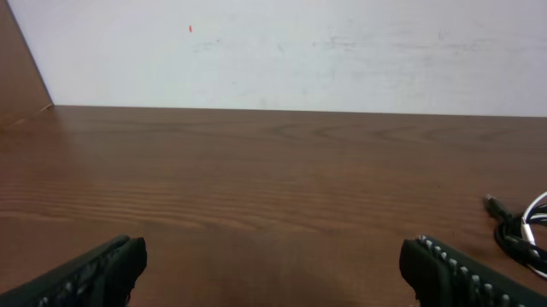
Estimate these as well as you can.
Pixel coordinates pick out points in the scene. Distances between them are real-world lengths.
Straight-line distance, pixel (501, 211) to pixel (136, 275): 40.4 cm.
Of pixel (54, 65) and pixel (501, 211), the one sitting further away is pixel (54, 65).
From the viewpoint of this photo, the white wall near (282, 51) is 55.7 cm away.
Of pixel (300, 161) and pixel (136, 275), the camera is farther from pixel (300, 161).
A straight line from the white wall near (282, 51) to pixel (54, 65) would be 49.9 cm long.
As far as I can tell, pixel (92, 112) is 61.2 cm from the camera.
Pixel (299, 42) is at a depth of 54.5 cm.
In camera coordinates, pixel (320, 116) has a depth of 59.4 cm.
